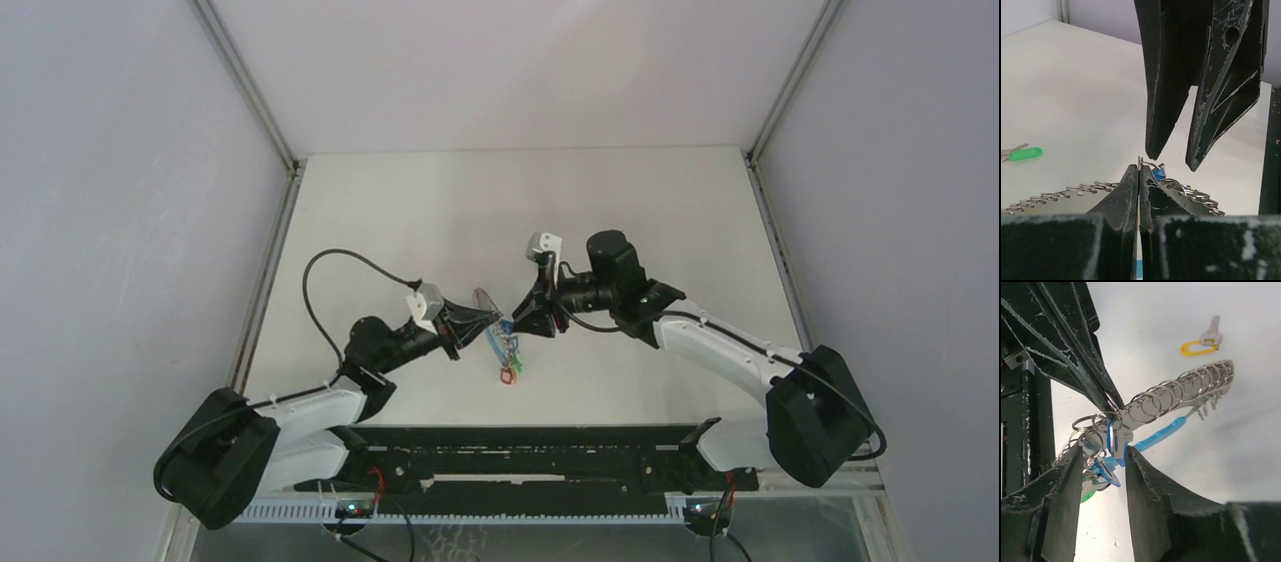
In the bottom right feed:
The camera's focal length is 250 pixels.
Does the yellow-headed key @ column 1197, row 347 lie left or right of the jaws? Tell me briefly. -> Right!
How far must I translate sideways so my jaws align with the blue-headed key @ column 1111, row 438, in cm? Tell me briefly. -> 0.5 centimetres right, approximately.
What's the forward offset of the yellow-headed key @ column 1197, row 347 from the fingertips along the tool axis, in cm? Tell me briefly. -> 21.9 centimetres.
How far in front of the tool tip does the blue-headed key @ column 1111, row 438 sit along the gripper's axis, ignoring sideways offset, in cm? Tell me briefly. -> I'd say 0.8 centimetres.
